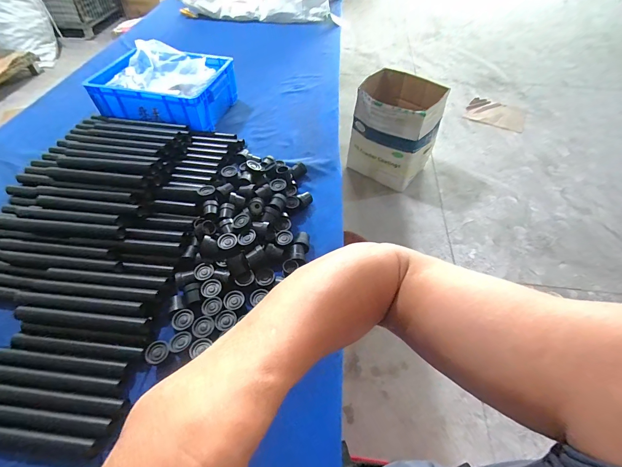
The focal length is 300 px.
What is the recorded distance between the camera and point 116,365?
1.526 feet

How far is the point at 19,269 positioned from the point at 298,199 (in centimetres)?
53.9

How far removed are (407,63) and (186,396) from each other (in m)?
2.66

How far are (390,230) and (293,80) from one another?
0.83 meters

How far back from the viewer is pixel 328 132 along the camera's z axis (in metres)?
0.87

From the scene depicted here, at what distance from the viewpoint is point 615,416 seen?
143mm

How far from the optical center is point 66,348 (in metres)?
0.48

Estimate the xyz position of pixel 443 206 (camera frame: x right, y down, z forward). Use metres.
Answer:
(0.693, -0.143, 1.589)

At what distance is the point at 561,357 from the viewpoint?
0.545ft

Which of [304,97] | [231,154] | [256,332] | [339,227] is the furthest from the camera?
[304,97]

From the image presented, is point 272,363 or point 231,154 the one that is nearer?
point 272,363

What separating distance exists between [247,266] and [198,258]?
107 mm

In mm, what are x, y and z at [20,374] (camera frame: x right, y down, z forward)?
(-445, 216, 463)

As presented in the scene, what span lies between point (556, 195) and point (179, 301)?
1926 mm

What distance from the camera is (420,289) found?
234mm

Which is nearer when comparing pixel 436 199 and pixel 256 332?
pixel 256 332

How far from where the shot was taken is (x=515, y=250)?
4.799 ft

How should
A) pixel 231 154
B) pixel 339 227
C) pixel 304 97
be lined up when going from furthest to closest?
pixel 304 97 > pixel 231 154 > pixel 339 227

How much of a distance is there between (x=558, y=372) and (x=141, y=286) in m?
0.56

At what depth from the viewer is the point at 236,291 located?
0.54 m

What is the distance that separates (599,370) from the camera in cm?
15.3

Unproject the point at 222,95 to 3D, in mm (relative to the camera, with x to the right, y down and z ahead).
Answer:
(-256, -398, 873)
